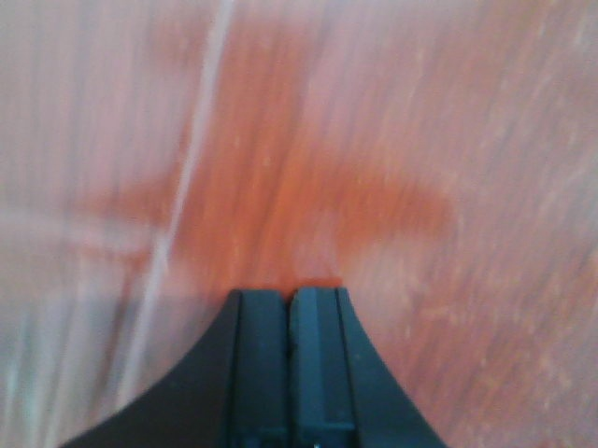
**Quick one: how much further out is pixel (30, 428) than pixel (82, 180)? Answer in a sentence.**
The depth of pixel (30, 428) exceeds that of pixel (82, 180) by 2.4 centimetres.

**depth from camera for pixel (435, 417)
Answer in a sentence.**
Pixel (435, 417) is at a depth of 12.7 centimetres.

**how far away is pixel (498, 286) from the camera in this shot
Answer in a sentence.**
From the lens, pixel (498, 286) is about 11.4 centimetres away.

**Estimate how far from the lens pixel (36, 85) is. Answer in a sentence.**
From the lens, pixel (36, 85) is about 9.5 centimetres away.

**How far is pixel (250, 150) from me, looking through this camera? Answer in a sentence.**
Pixel (250, 150) sits 10.1 centimetres from the camera.

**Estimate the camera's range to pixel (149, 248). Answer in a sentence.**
Measured from the camera, pixel (149, 248) is 11.0 centimetres away.

